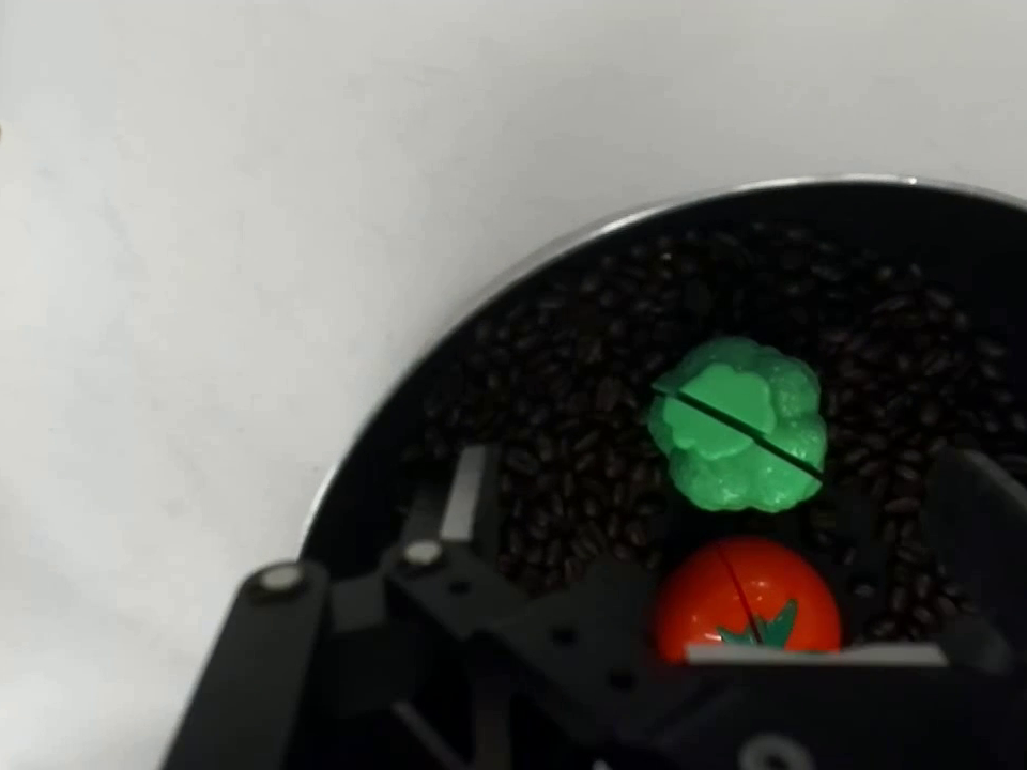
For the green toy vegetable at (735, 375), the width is 5.4 cm.
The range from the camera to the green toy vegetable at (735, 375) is 20.8 cm.
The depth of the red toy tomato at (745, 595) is 24.3 cm.
